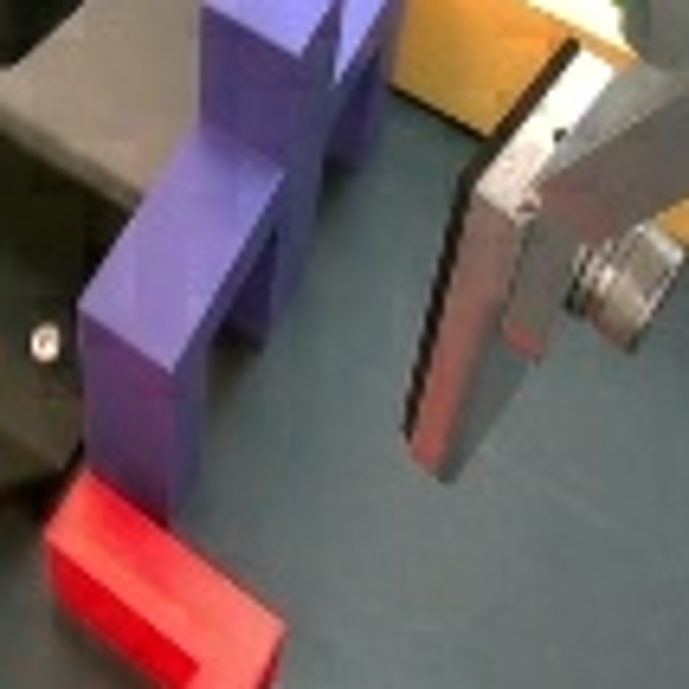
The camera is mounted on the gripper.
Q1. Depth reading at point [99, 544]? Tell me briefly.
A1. 27 cm.

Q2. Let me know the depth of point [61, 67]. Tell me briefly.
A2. Roughly 39 cm.

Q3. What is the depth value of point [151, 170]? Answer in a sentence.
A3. Point [151, 170] sits about 38 cm away.

